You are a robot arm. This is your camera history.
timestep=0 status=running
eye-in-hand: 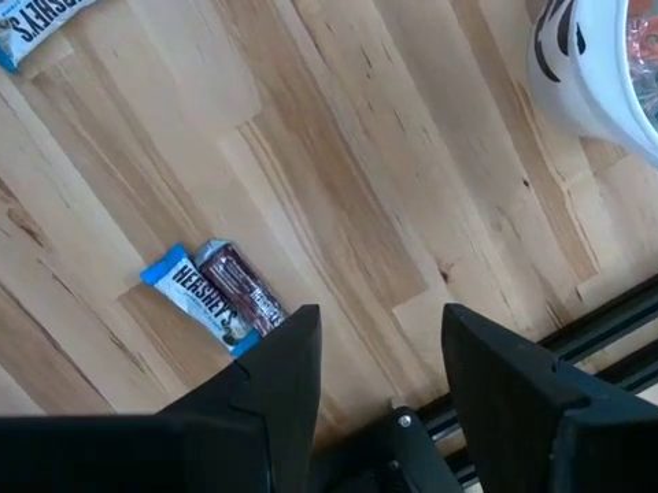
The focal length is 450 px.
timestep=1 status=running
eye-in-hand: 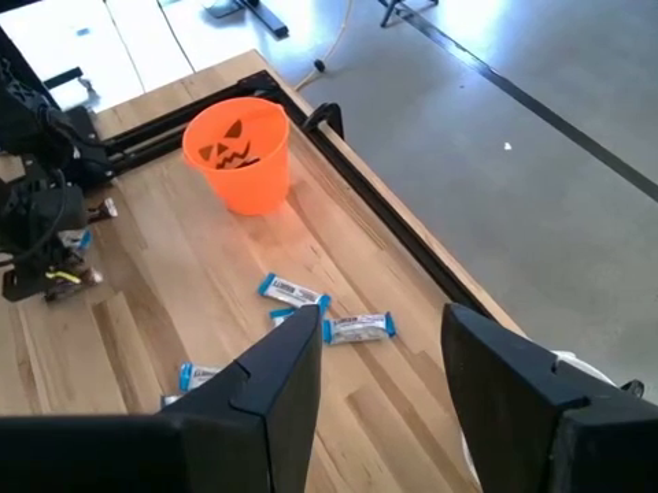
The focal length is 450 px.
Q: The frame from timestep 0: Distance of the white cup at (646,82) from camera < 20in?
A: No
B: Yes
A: B
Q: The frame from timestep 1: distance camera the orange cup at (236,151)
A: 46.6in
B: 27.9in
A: B
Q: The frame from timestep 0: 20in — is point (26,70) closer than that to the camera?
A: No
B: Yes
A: B
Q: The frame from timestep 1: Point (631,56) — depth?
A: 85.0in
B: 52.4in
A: A
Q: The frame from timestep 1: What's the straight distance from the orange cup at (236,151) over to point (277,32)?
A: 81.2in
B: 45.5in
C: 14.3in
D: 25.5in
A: A
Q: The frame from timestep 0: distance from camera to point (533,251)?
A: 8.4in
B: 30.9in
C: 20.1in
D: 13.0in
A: D
